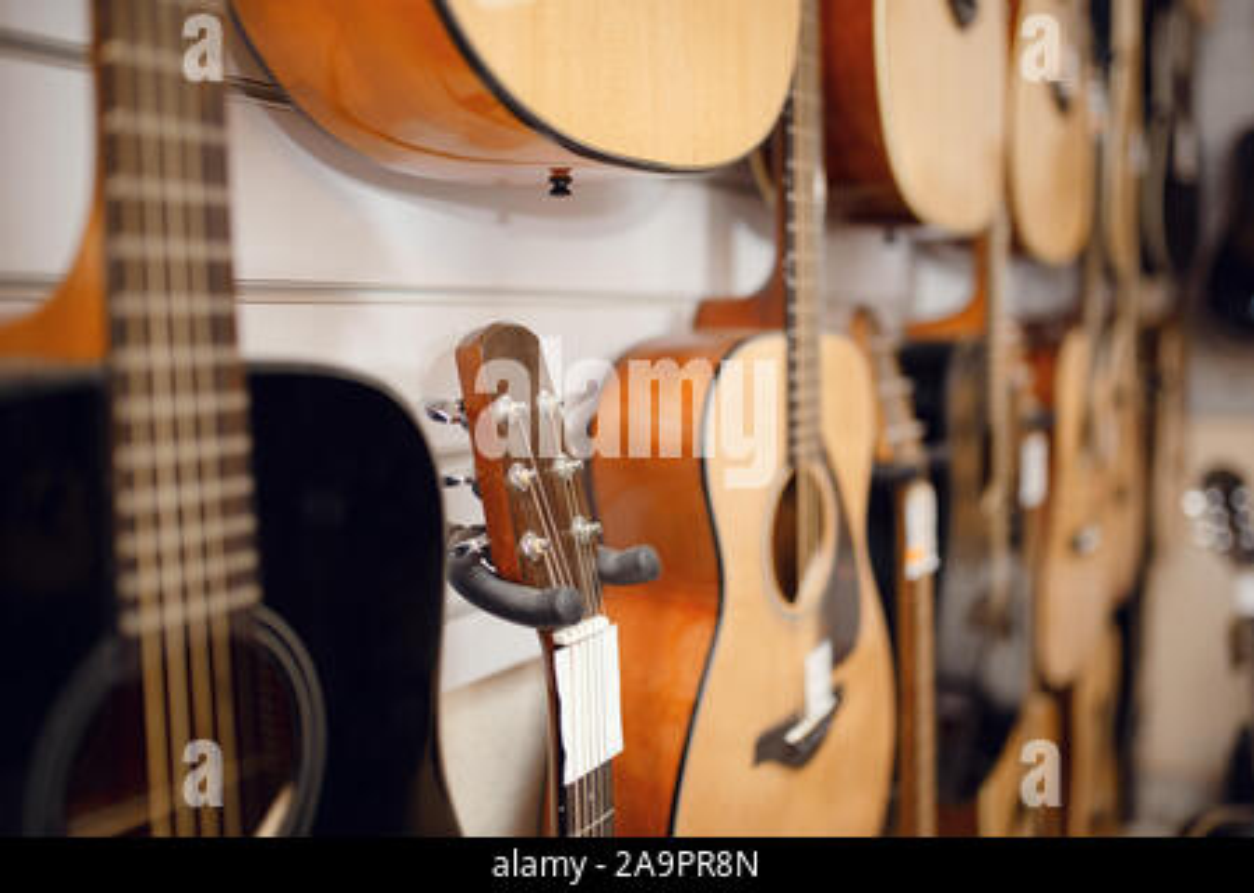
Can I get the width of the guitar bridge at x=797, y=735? 40 mm
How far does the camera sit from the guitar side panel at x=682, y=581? 988 mm
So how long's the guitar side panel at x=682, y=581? 404 mm
